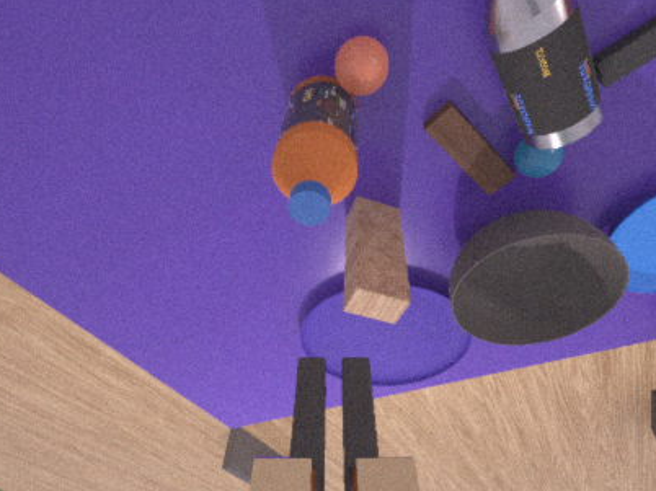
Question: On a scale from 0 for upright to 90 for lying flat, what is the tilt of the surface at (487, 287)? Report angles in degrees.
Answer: 44

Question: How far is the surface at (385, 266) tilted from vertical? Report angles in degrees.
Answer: 0

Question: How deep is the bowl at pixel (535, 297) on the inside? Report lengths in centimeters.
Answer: 8.0

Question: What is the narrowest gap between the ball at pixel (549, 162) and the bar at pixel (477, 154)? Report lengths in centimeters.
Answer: 0.7

